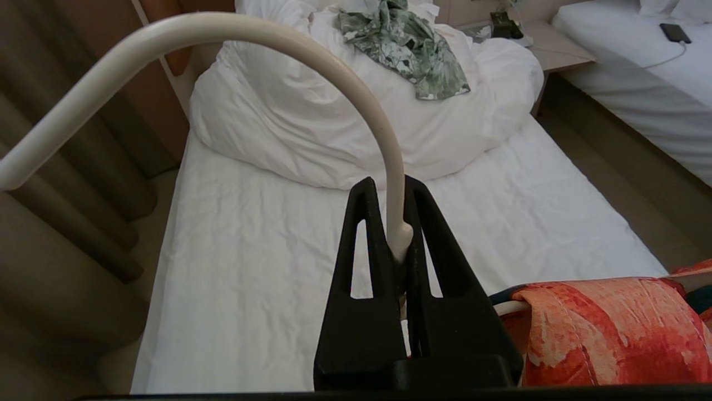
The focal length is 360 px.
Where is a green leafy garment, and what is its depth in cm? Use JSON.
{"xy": [405, 47], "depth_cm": 90.6}
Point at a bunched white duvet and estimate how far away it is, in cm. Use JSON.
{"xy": [312, 123], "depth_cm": 97.8}
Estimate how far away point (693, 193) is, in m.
1.412
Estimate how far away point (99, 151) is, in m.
1.510
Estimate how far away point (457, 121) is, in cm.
97.7
